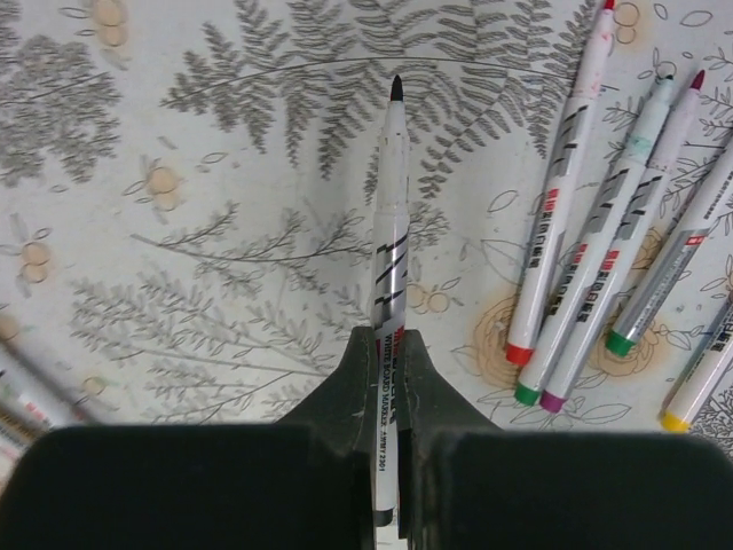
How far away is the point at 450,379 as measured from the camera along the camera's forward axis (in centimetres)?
20.3

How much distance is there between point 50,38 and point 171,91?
4.6 cm

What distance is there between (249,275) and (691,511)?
0.18 m

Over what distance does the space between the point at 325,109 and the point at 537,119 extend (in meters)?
0.08

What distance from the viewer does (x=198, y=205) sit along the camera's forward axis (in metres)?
0.19

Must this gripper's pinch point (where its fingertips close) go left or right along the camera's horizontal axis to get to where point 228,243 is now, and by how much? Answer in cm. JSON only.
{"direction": "left", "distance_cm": 6.1}

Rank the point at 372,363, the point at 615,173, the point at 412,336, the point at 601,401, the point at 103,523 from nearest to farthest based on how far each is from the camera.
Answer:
the point at 103,523
the point at 372,363
the point at 412,336
the point at 615,173
the point at 601,401

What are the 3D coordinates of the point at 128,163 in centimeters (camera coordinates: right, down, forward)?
(-8.9, -4.2, 19.1)

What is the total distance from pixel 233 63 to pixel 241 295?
8.6 cm

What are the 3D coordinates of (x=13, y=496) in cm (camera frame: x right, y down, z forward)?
(-2.3, 1.5, 3.3)

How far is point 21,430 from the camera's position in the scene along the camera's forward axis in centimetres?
21.6

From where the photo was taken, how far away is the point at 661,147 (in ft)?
0.56

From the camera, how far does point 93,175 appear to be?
7.62 inches

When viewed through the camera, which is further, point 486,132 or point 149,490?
point 486,132

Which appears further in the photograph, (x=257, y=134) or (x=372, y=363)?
(x=257, y=134)

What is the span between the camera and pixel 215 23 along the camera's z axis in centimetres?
17.8

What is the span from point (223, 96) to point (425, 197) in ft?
0.27

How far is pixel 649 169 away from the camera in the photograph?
17.1 cm

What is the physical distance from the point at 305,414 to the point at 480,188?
0.415 ft

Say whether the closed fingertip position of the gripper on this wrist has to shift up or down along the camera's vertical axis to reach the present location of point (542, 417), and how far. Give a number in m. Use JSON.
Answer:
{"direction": "down", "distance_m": 0.040}

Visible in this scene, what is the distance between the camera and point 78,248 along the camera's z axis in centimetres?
20.0

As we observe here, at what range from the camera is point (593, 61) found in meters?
0.17

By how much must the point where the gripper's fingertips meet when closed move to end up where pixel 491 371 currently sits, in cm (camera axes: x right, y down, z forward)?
(4.4, 2.0, 5.2)

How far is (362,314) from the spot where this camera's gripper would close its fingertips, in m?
0.05

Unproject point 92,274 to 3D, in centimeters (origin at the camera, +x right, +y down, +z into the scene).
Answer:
(-10.9, 0.0, 20.2)

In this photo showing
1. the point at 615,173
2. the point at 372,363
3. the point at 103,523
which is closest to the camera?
the point at 103,523

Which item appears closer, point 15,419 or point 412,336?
point 412,336
